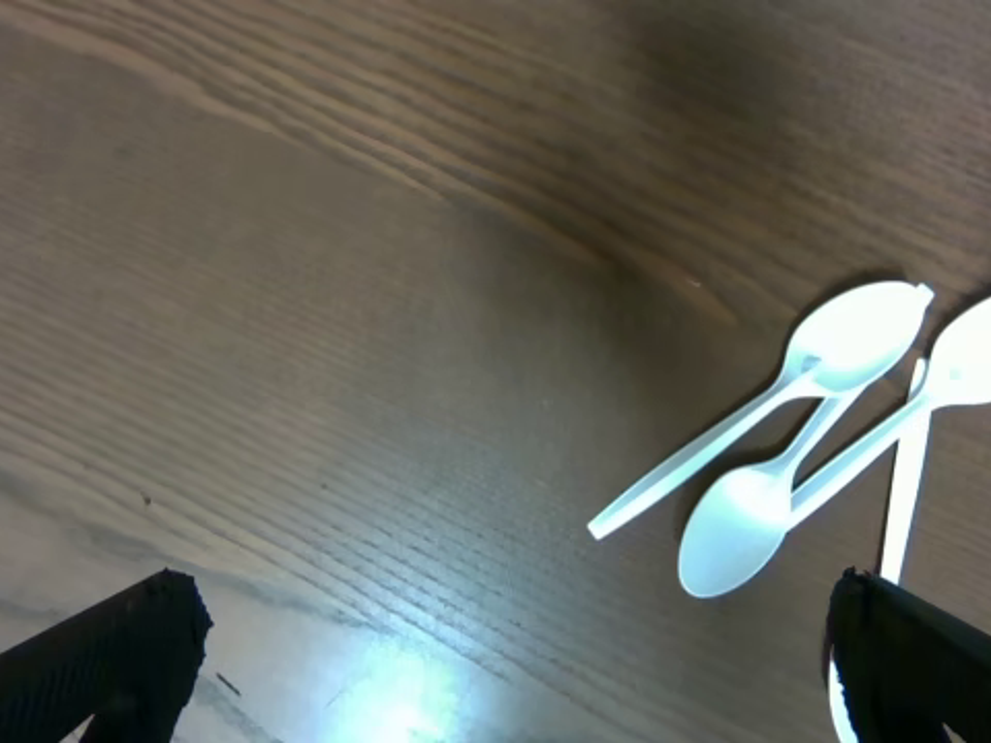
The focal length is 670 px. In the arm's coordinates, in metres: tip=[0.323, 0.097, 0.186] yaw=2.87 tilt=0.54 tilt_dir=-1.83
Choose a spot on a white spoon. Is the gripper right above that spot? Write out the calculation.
White spoon: at (855, 337)
Where the gripper would land: (506, 488)
Offset right in the image ≈ 0.150 m
Offset up in the image ≈ 0.067 m
Image right, in the arm's axes = (cos(yaw), sin(yaw)) = (cos(2.87), sin(2.87)) = (-0.963, 0.268)
Image up, in the arm's axes = (-sin(yaw), cos(yaw)) = (-0.268, -0.963)
Move = offset right × image right + offset up × image up = 0.150 × (-0.963, 0.268) + 0.067 × (-0.268, -0.963) = (-0.162, -0.024) m
Goal = tip + move = (0.323, 0.097) + (-0.162, -0.024) = (0.161, 0.073) m
Length of the move = √((-0.162)² + (-0.024)²) = 0.164 m
Lined up (within 0.02 m)? 0.164 ≥ 0.02, so no
